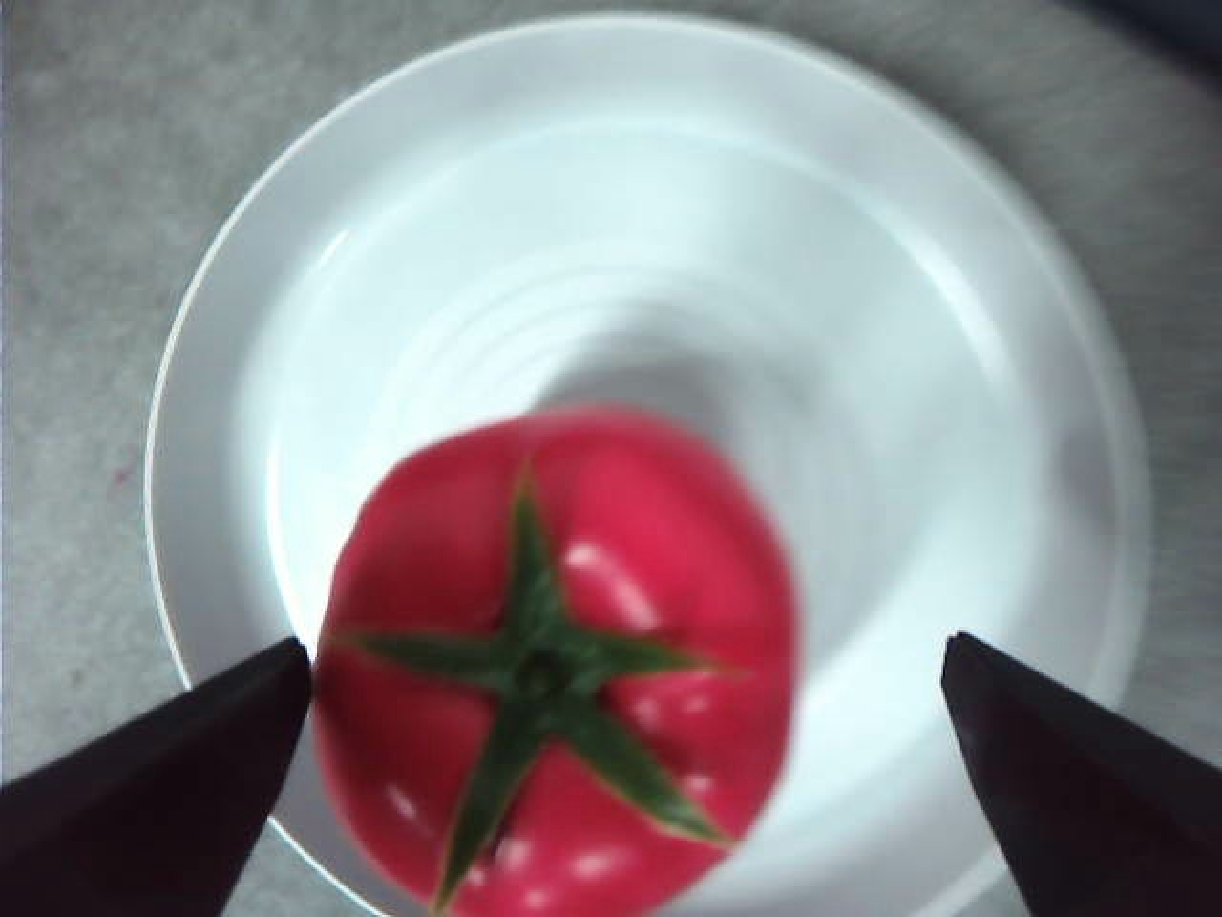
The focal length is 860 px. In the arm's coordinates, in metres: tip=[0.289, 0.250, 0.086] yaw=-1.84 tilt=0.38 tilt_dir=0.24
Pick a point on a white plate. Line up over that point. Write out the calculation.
White plate: pixel (690, 218)
Spot straight below the gripper: (633, 662)
Offset right in the picture ≈ 0.001 m
Offset up in the picture ≈ 0.074 m
Picture right, in the arm's axes = (cos(yaw), sin(yaw)) = (cos(-1.84), sin(-1.84)) = (-0.266, -0.964)
Picture up, in the arm's axes = (-sin(yaw), cos(yaw)) = (0.964, -0.266)
Move = offset right × picture right + offset up × picture up = 0.001 × (-0.266, -0.964) + 0.074 × (0.964, -0.266) = (0.071, -0.021) m
Target = tip + move = (0.289, 0.250) + (0.071, -0.021) = (0.360, 0.229) m
Distance to move = √(0.071² + (-0.021)²) = 0.074 m
Lined up before moving (within 0.02 m)? 0.074 ≥ 0.02, so no
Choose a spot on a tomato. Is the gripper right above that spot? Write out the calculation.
Tomato: pixel (554, 669)
Spot straight below the gripper: (633, 662)
Offset right in the picture ≈ -0.005 m
Offset up in the picture ≈ 0.006 m
Picture right, in the arm's axes = (cos(yaw), sin(yaw)) = (cos(-1.84), sin(-1.84)) = (-0.266, -0.964)
Picture up, in the arm's axes = (-sin(yaw), cos(yaw)) = (0.964, -0.266)
Move = offset right × picture right + offset up × picture up = -0.005 × (-0.266, -0.964) + 0.006 × (0.964, -0.266) = (0.007, 0.003) m
Target = tip + move = (0.289, 0.250) + (0.007, 0.003) = (0.296, 0.253) m
Distance to move = √(0.007² + 0.003²) = 0.008 m
Lined up (within 0.02 m)? 0.008 < 0.02, so yes
